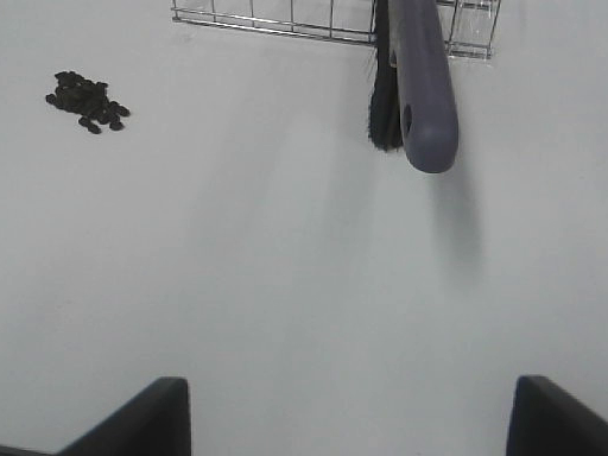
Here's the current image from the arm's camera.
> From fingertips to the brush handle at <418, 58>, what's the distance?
0.253 metres.
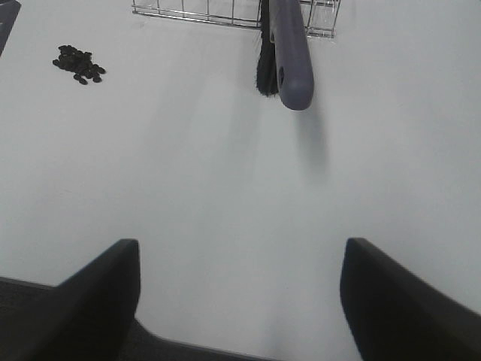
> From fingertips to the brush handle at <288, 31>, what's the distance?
0.262 metres.
